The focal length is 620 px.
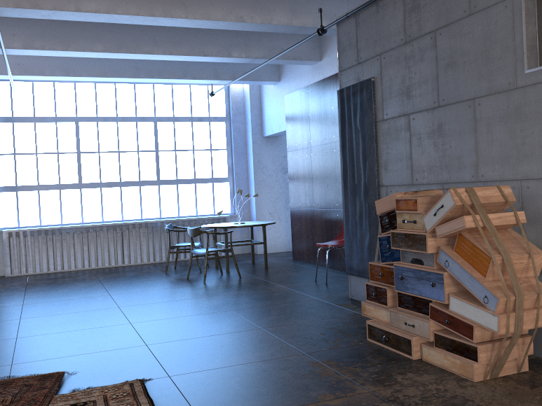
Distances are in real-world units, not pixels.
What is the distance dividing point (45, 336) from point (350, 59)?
4415 millimetres

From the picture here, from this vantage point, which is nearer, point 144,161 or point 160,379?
point 160,379

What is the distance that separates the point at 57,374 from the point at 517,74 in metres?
4.16

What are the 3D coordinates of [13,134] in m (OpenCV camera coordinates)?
(-4.88, -1.30, 12.17)

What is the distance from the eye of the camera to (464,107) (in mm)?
5195

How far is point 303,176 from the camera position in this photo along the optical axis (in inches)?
443

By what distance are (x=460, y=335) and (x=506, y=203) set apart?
0.99 metres

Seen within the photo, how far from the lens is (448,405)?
368 centimetres

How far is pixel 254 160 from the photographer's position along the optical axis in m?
13.3

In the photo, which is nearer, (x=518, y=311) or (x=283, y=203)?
(x=518, y=311)

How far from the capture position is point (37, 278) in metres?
11.2

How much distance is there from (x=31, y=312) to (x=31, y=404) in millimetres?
3910

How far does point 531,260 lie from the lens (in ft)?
13.4

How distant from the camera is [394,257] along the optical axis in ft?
16.8

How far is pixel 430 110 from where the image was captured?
5.66m

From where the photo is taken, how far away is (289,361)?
487 centimetres

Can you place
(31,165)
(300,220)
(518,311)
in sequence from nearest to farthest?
(518,311) → (300,220) → (31,165)

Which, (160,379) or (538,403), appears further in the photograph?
(160,379)

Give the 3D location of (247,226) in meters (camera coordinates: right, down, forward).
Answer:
(-0.39, 0.39, 10.42)

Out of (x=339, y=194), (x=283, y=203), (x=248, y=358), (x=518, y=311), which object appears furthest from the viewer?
(x=283, y=203)

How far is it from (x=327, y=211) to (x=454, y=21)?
5399 millimetres

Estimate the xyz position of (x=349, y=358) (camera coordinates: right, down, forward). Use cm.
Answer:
(62, 122, 485)

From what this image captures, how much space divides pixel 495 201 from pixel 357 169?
286 cm
